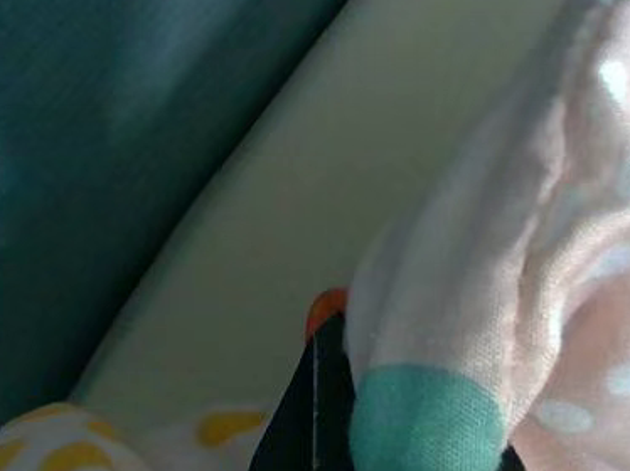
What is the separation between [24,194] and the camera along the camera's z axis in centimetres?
16.4

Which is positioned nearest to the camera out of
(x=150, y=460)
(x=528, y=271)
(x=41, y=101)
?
(x=528, y=271)

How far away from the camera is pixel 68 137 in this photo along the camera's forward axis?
0.165m

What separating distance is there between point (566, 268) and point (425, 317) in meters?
0.015

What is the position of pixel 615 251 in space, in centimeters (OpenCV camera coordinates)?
(3.0, 0.2, 6.9)

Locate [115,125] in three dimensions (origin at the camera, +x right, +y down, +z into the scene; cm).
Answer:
(-5.1, -2.8, 17.6)

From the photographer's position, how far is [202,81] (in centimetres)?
19.6

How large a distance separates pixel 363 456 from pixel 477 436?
1.1cm

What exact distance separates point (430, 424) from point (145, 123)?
0.468 ft

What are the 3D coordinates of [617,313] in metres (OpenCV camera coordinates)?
(0.033, 0.009, 0.074)

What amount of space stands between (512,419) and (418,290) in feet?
0.051

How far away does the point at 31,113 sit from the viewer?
15.1 cm

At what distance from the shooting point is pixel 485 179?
0.228 ft

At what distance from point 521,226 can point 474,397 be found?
0.056 ft

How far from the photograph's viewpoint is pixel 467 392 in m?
0.063

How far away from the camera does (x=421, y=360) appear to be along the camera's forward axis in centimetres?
6.6

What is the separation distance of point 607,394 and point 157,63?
13.4cm

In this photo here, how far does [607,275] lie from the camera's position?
2.77 inches

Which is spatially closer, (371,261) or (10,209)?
(371,261)

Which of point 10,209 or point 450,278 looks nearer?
point 450,278

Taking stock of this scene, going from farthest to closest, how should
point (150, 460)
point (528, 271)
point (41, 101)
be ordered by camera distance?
point (41, 101)
point (150, 460)
point (528, 271)

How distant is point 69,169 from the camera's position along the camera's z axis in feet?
0.565
